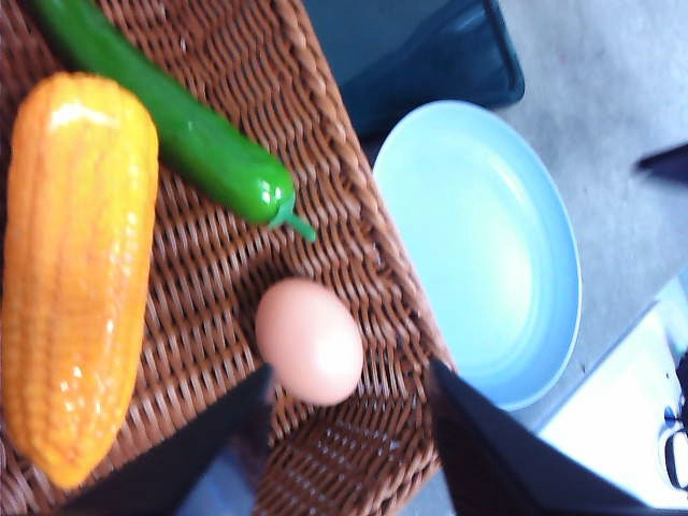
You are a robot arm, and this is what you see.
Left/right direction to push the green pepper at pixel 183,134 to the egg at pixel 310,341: right.
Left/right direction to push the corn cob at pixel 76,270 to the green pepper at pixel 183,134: right.
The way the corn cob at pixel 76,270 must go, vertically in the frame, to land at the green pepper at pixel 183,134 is up.
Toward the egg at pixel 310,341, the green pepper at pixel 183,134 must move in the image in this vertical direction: down.
